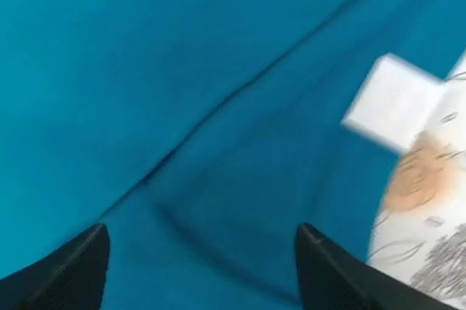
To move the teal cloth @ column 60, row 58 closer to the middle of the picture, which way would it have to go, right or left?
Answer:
right
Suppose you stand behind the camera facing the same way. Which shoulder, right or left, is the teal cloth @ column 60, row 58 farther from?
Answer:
right
